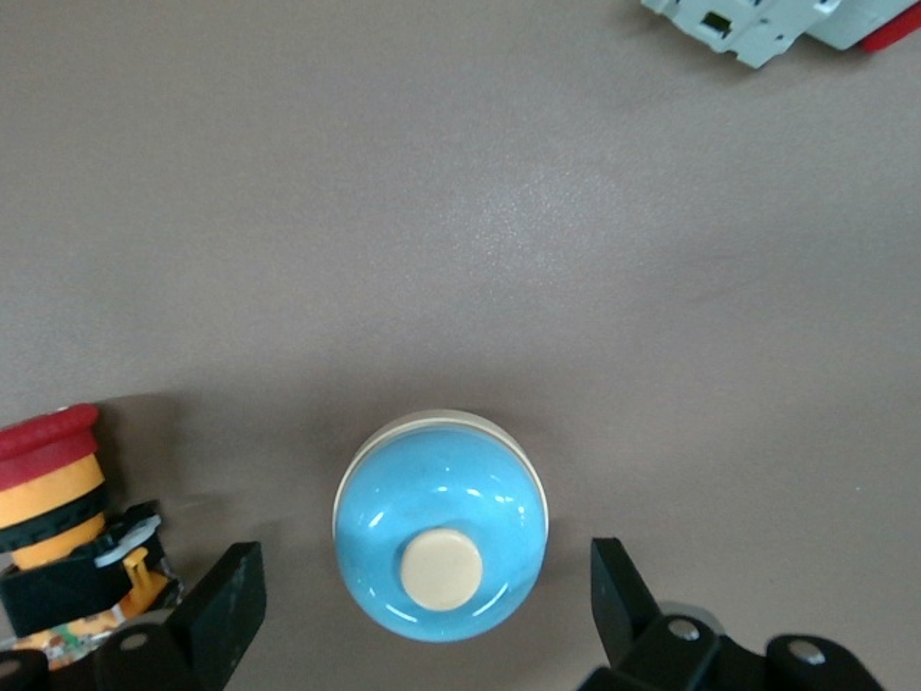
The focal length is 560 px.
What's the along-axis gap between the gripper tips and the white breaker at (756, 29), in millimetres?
7 millimetres.
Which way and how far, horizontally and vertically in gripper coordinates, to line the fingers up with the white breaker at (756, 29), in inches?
The gripper should go 4 inches right and 6 inches up.
